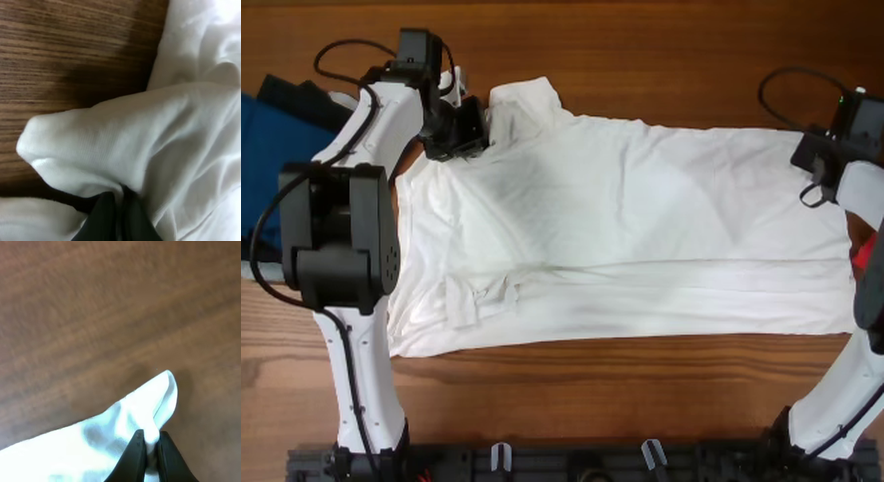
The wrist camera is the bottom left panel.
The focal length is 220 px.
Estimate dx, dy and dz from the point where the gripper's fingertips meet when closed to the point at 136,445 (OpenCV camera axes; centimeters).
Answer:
(-0.9, -0.5, -1.8)

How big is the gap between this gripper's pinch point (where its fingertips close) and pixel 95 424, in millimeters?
28

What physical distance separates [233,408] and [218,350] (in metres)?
0.029

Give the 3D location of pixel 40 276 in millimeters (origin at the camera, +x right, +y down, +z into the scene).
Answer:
(-44, -47, 129)

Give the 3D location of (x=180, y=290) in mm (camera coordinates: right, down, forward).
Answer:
(33, -38, 114)

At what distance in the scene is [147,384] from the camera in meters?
0.103

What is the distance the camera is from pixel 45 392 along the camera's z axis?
0.110 m

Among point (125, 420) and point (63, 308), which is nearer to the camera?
point (125, 420)

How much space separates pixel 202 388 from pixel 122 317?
0.055 metres

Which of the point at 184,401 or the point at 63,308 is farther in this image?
the point at 63,308

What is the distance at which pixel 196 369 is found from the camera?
0.103 meters

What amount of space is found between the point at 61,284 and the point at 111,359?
0.170 ft

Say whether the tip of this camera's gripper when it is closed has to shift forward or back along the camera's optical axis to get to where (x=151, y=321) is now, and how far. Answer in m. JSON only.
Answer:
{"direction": "forward", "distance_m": 0.019}

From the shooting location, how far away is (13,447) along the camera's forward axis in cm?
10.7

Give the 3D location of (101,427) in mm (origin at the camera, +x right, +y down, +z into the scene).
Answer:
(-8, 31, 102)

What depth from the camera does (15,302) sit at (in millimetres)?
128

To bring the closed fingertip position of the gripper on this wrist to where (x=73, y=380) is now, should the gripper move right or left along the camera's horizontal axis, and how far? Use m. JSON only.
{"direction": "left", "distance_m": 0.038}

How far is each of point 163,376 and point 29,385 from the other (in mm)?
66

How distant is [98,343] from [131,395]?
3.2 cm

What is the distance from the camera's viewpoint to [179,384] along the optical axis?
10.3 centimetres

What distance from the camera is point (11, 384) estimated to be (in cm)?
11.7

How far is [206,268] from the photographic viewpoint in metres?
0.115

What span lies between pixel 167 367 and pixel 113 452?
0.153 ft

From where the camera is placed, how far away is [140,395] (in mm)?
102
